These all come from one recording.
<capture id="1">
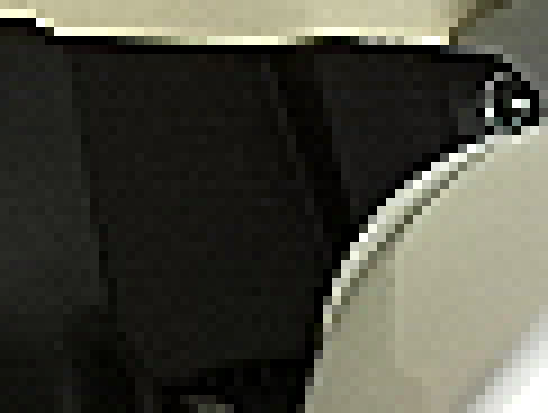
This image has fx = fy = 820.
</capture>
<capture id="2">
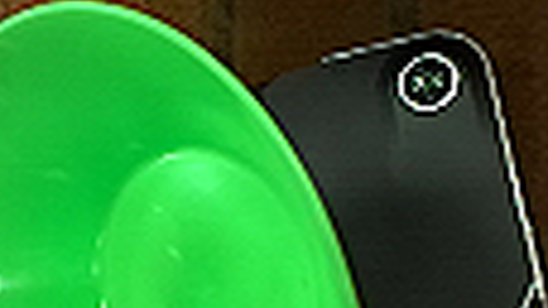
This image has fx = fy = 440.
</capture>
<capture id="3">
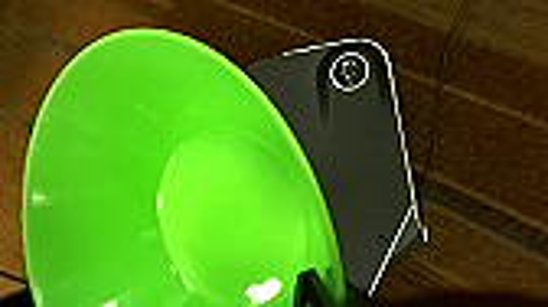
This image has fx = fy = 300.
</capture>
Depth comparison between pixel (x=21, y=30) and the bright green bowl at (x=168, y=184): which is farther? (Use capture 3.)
Pixel (x=21, y=30)
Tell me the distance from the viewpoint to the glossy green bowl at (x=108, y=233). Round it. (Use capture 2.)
Roughly 19 cm
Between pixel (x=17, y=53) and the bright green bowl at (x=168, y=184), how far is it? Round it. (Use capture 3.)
Roughly 127 cm
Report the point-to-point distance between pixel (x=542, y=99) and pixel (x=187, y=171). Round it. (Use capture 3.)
Roughly 72 cm
